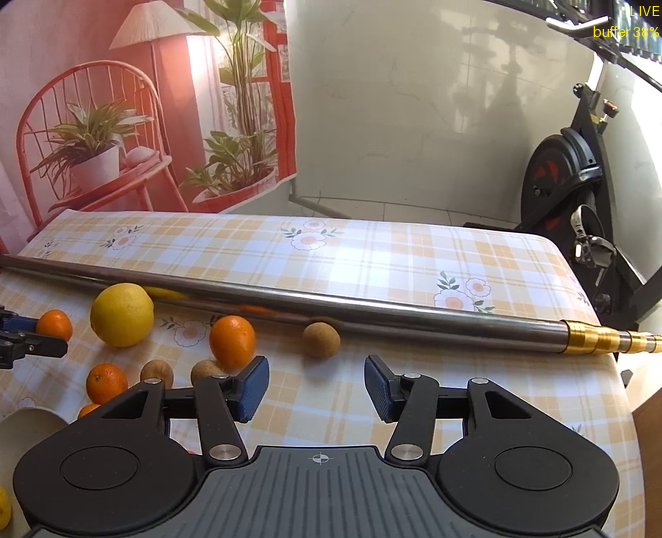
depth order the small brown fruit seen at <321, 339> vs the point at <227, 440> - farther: The small brown fruit seen at <321, 339>
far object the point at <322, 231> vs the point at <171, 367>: The point at <322, 231>
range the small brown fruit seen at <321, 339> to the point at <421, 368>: 8.0 centimetres
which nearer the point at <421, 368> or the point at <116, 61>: The point at <421, 368>
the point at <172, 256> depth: 34.1 centimetres
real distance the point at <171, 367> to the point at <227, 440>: 20.0 centimetres
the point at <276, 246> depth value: 34.5 centimetres
